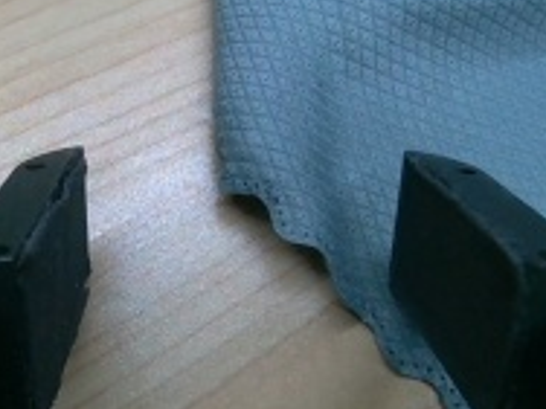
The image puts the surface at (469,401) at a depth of 3.2 inches.
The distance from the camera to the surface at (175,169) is 4.6 inches.
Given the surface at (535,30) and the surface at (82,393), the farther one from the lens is the surface at (535,30).
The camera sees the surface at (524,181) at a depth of 4.9 inches.
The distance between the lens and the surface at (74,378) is 3.9 inches.
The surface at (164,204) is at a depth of 4.5 inches.
